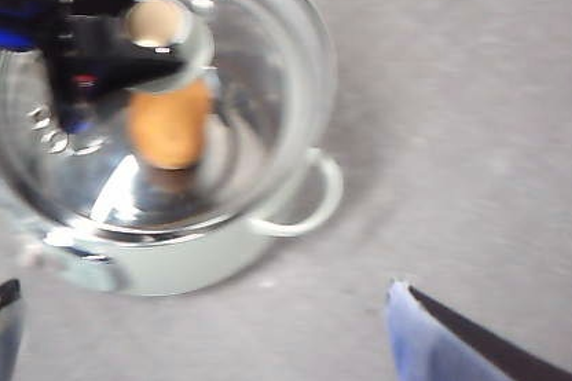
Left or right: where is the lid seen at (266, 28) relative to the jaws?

Right.

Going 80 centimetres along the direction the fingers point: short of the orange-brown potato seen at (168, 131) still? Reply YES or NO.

NO.

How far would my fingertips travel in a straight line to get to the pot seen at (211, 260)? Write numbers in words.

Thirty-one centimetres.

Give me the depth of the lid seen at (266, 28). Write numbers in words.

Forty-six centimetres.

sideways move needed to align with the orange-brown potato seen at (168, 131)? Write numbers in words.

Three centimetres left.

